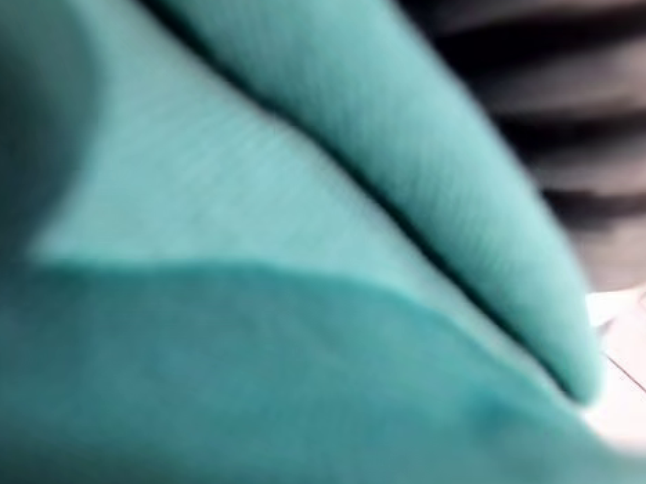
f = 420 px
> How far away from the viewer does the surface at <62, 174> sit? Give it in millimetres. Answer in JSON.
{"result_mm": 55}
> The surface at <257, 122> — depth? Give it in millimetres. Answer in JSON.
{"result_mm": 61}
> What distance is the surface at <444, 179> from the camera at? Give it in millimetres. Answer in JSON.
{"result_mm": 64}
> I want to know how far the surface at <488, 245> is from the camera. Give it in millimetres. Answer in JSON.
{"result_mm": 66}
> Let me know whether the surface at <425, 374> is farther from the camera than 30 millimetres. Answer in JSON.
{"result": true}
